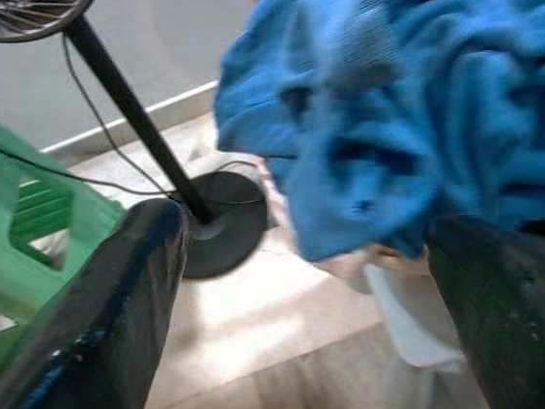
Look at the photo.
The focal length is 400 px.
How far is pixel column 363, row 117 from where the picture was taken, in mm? 104 millimetres.
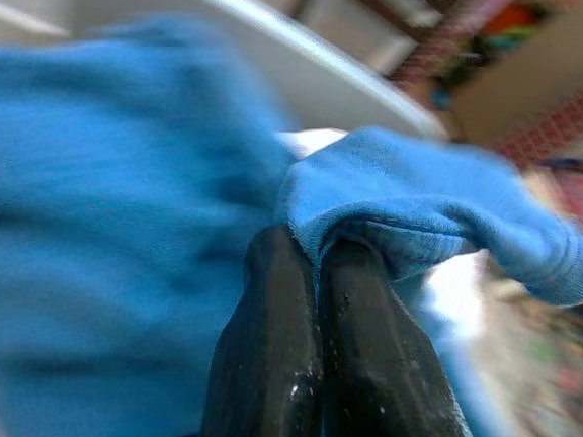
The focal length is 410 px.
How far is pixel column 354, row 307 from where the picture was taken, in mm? 65 millimetres.
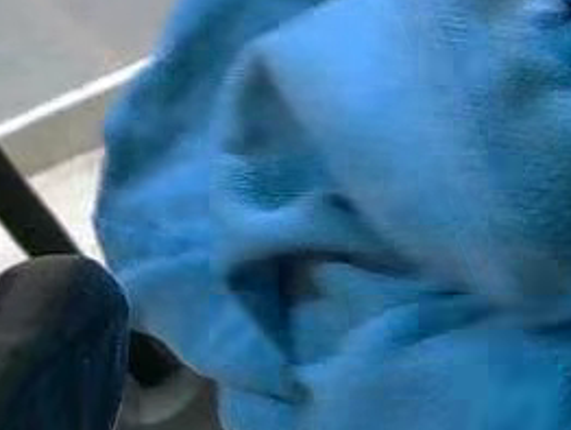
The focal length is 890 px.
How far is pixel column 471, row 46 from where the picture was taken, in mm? 83 millimetres.
